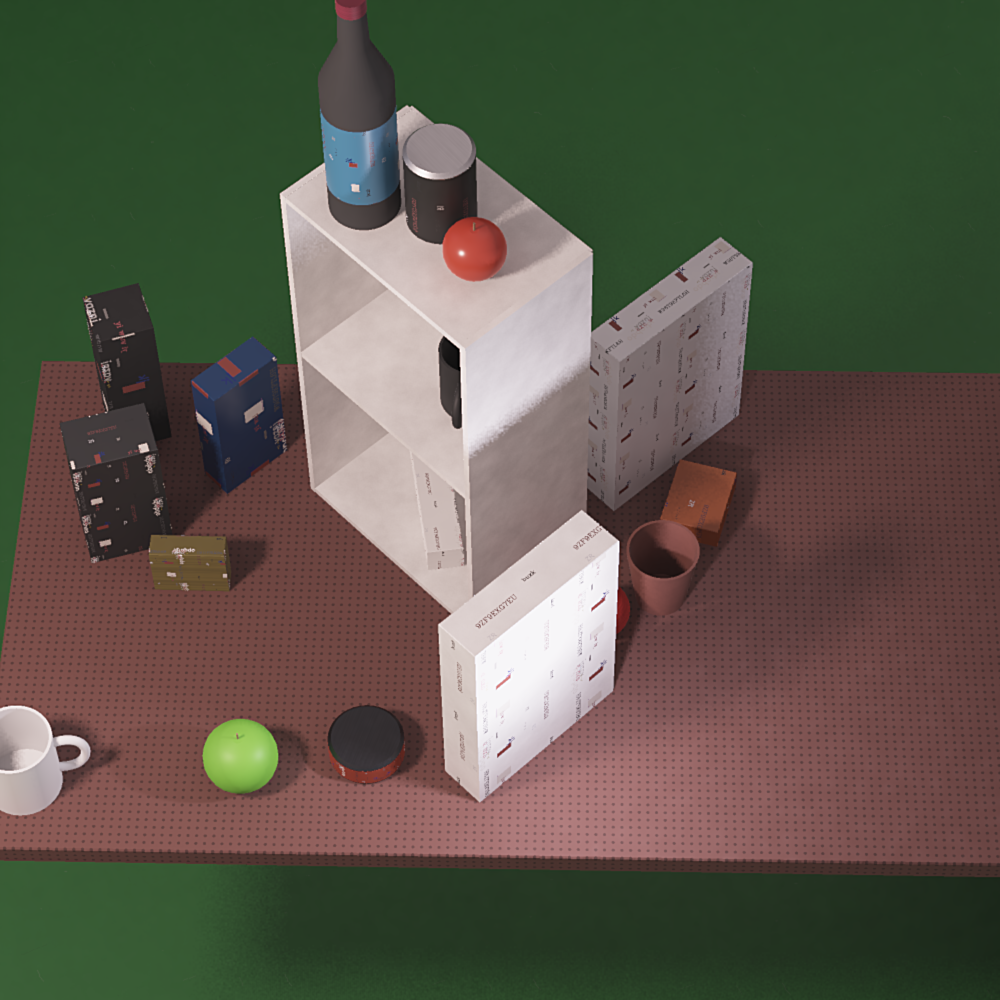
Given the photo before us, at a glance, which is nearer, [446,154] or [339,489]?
[446,154]

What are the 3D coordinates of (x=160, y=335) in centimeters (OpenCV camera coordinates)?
(-52.5, -25.4, 470.0)

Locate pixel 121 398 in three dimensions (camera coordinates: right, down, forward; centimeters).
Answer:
(-44.2, -11.9, 354.9)

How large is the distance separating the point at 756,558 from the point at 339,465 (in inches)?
19.83

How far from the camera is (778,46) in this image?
5.04m

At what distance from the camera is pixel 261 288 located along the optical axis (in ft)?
15.59

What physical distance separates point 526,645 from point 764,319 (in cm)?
163.5

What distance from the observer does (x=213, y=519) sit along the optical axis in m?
3.57

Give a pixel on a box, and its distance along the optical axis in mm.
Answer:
(127, 354), 3489 mm

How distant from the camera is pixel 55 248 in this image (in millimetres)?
4802

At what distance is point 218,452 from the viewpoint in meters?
3.53

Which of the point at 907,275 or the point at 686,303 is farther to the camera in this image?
the point at 907,275

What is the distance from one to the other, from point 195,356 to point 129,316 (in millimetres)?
1201

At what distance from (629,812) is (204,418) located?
2.198 ft

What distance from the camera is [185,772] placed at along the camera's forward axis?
11.069ft

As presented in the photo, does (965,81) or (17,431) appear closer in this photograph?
(17,431)

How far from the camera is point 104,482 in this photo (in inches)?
134.56

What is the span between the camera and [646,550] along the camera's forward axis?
347.9 centimetres
